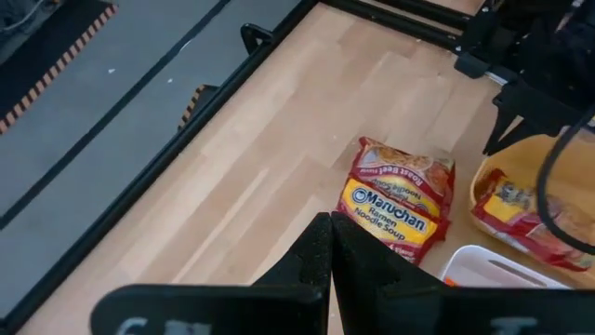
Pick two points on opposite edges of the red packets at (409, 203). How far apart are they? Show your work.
Real size ≈ 14.4 cm
Edge pixels: (346, 182), (447, 216)
Size in the image = √((447 - 346)² + (216 - 182)²) = 107 px
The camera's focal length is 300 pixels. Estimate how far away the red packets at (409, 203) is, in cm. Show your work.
Depth = focal length × real size / size in the image = 300 × 14.4 / 107 = 40.4 cm
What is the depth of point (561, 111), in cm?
27.0
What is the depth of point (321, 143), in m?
0.509
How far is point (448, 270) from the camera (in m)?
0.339
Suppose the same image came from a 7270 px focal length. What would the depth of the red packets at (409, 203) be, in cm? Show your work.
Depth = focal length × real size / size in the image = 7270 × 14.4 / 107 = 978.4 cm
